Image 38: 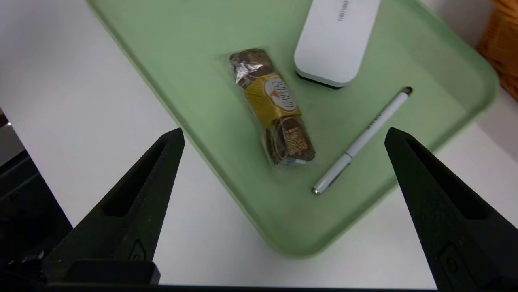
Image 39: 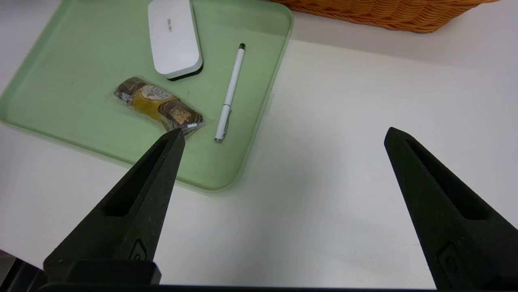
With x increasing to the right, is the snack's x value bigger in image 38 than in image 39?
yes
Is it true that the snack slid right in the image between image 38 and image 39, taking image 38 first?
no
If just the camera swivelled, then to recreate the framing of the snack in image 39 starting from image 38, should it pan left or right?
right
